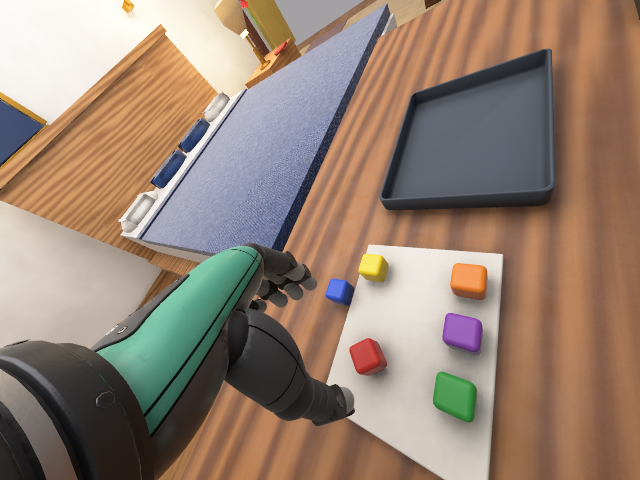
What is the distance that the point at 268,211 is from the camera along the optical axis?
0.876 meters

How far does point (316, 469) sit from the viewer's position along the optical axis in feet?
0.756

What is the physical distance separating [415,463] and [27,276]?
112.11 inches

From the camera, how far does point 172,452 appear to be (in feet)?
0.198

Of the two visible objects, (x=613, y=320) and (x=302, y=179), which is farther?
(x=302, y=179)

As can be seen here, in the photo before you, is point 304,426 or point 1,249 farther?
point 1,249

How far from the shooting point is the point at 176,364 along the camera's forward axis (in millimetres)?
65

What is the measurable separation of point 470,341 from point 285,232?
0.665 metres

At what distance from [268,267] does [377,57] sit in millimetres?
723

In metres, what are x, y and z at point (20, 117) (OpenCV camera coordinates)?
(-2.215, -0.906, 1.680)

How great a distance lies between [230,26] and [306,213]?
2.819 meters

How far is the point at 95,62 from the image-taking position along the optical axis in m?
2.000

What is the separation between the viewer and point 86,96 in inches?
69.14

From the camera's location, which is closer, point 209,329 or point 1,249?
point 209,329

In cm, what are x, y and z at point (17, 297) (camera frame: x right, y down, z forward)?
(-232.2, 44.1, 174.3)

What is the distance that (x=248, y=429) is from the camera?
0.291 metres

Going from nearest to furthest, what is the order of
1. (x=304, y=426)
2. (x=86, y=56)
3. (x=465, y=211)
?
(x=304, y=426) → (x=465, y=211) → (x=86, y=56)

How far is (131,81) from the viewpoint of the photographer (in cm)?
198.1

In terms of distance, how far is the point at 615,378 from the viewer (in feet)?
0.532

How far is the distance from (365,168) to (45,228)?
2.697 meters

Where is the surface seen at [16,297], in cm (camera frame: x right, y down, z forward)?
(-232.4, 44.0, 174.0)

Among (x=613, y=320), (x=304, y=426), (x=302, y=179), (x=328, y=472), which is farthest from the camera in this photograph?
(x=302, y=179)

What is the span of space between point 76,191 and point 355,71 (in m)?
2.210
